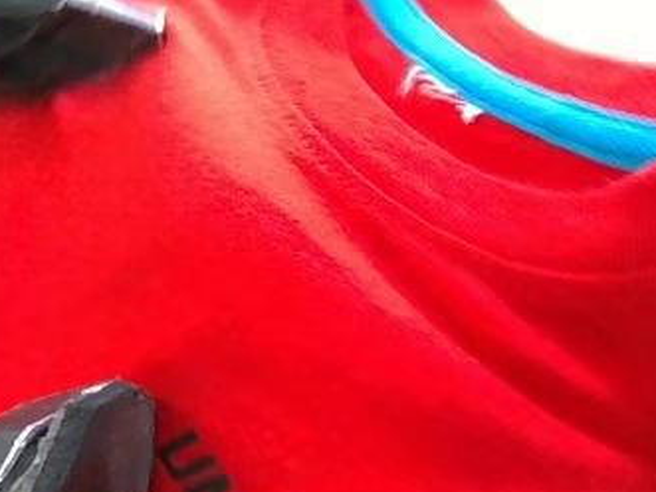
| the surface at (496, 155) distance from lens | 13 centimetres |
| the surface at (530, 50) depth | 14 centimetres |
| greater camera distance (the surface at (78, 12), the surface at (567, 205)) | the surface at (78, 12) |
